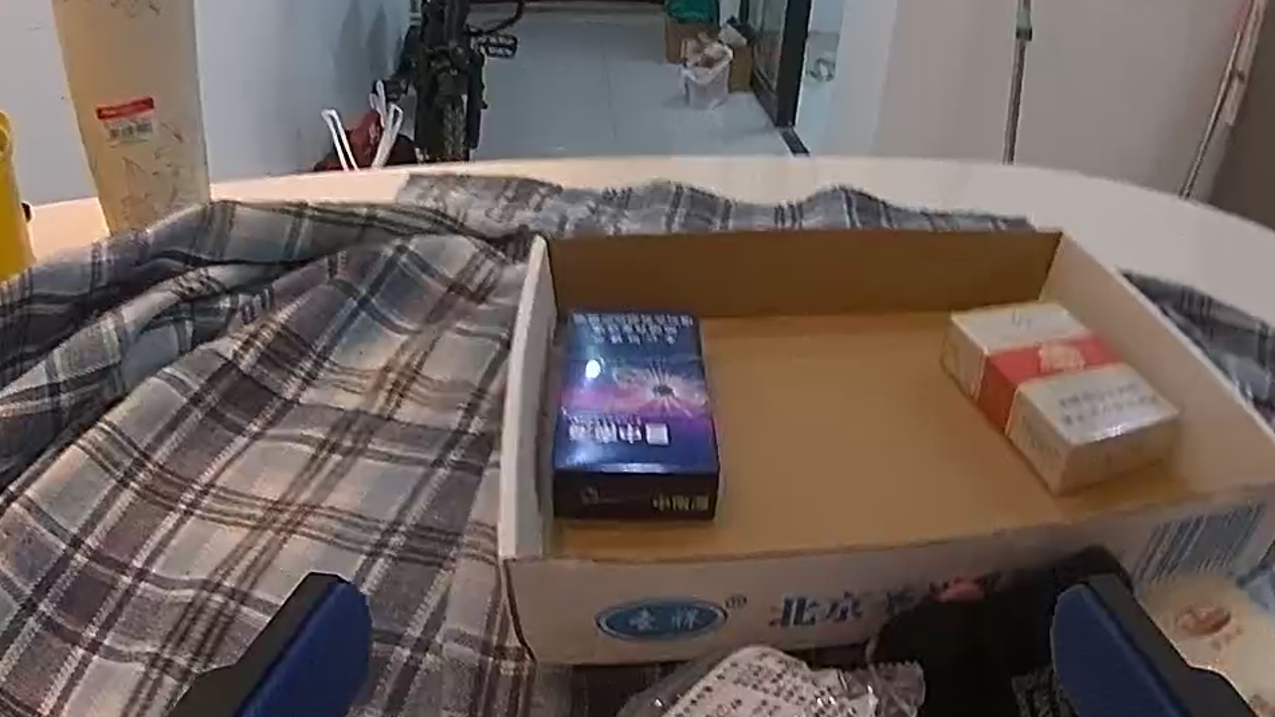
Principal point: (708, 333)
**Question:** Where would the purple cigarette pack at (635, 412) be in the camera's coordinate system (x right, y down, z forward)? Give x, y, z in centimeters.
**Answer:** (-2.5, 2.3, 26.5)

